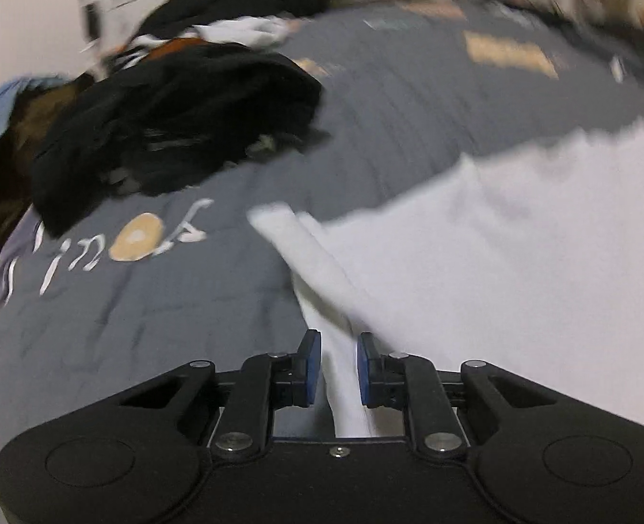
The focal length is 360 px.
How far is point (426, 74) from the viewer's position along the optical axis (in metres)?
0.501

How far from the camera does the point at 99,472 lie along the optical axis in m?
0.047

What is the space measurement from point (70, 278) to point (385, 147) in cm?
34.7

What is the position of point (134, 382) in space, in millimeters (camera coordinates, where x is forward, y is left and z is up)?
(210, 128, -82)

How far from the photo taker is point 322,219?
290mm

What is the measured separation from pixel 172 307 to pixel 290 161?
0.191 meters

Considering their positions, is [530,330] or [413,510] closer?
[413,510]

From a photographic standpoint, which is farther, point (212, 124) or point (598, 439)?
point (212, 124)

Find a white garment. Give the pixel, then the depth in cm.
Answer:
(521, 272), 22.1 cm

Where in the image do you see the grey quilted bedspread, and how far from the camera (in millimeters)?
[139, 319], 246 millimeters

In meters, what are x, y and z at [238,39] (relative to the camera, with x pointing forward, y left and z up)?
(0.666, 0.191, 0.488)

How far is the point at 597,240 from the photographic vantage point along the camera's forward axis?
8.81 inches

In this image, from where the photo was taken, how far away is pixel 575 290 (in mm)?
203

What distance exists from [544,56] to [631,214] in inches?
22.97

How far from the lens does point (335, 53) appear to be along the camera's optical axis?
61.9cm

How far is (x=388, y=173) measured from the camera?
0.323 meters

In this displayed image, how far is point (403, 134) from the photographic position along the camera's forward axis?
0.369m

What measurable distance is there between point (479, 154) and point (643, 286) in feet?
0.691

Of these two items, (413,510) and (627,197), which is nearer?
(413,510)
